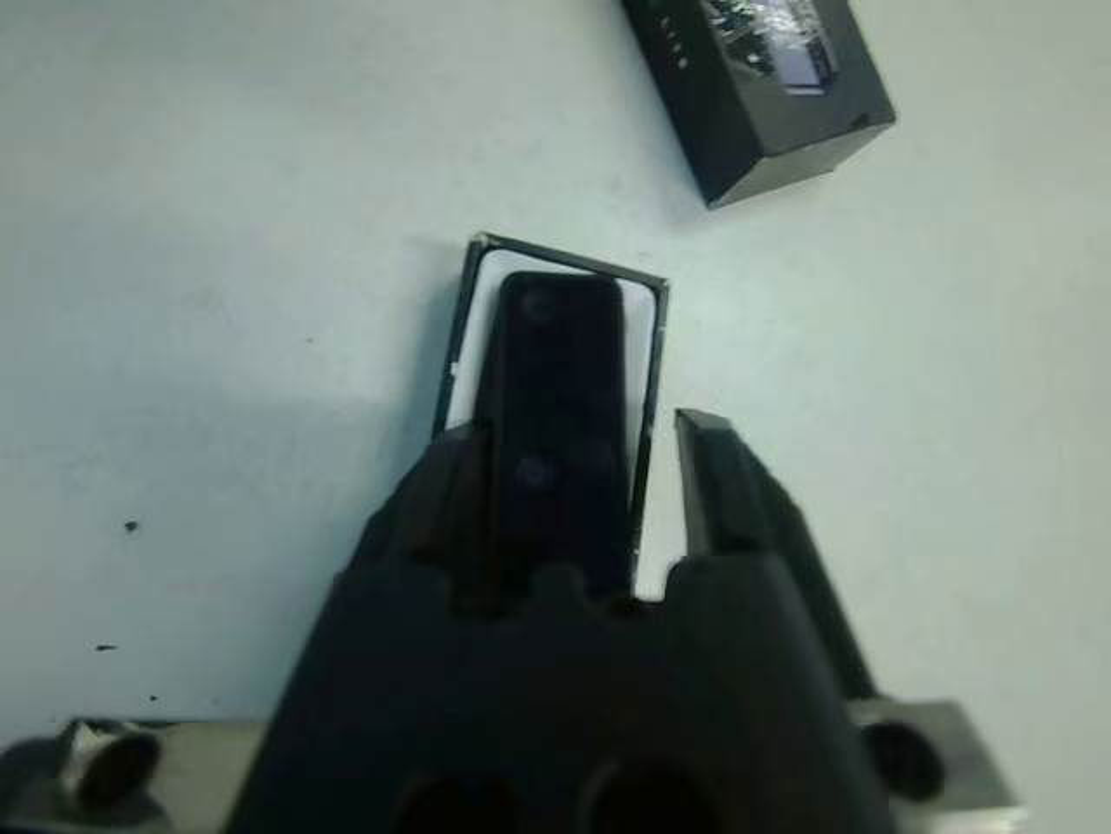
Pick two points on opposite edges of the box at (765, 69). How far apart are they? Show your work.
Real span ~ 5.8 cm
Endpoints: (669, 109), (858, 31)
Apparent span = sqrt((858 - 669)**2 + (109 - 31)**2) = 204 px
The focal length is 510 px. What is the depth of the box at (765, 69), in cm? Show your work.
Distance = focal length * real span / apparent span = 510 * 5.8 / 204 = 14.5 cm
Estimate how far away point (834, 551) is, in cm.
16.2
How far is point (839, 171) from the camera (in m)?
0.174
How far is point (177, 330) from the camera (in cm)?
11.6
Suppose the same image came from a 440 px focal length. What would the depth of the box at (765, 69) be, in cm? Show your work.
Distance = focal length * real span / apparent span = 440 * 5.8 / 204 = 12.5 cm
